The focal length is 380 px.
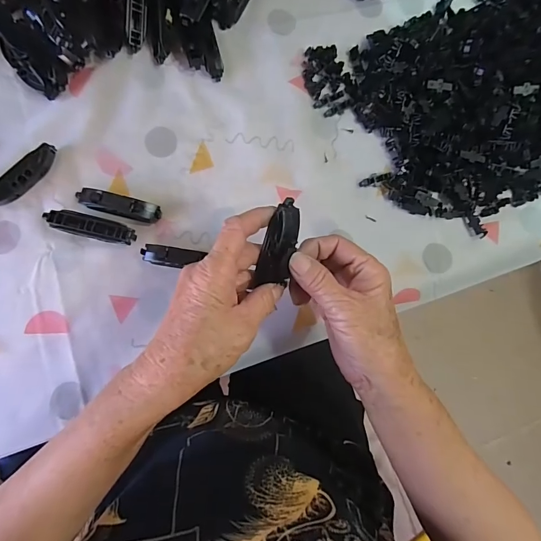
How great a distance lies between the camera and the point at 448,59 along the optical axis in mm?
379

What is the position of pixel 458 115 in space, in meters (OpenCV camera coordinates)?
(0.196, -0.163, 0.377)

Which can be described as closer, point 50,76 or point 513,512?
point 513,512

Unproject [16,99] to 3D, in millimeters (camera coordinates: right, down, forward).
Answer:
(-253, -172, 369)

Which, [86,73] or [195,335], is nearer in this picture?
[195,335]

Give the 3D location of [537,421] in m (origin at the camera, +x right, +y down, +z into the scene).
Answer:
(0.686, 0.382, 0.977)

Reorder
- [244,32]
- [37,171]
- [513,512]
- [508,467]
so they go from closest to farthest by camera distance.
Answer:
1. [513,512]
2. [37,171]
3. [244,32]
4. [508,467]

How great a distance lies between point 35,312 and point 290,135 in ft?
0.98

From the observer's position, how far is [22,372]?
34.6cm

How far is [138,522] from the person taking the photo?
29.8cm

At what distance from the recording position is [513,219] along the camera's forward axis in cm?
39.9

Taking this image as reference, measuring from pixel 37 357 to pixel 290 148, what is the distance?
31.1cm

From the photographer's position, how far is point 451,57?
379mm

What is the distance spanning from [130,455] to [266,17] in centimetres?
43.3

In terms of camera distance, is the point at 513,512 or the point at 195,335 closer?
the point at 195,335

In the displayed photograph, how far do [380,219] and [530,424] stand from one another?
92.4 centimetres

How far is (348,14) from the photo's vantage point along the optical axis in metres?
0.41

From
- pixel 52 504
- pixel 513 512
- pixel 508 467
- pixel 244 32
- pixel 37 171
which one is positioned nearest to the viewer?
pixel 52 504

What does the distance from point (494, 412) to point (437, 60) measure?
3.031 feet

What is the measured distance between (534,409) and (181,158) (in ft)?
3.55

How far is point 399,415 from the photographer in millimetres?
284

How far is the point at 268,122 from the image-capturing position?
38.6 cm

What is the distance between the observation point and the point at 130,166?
1.230ft
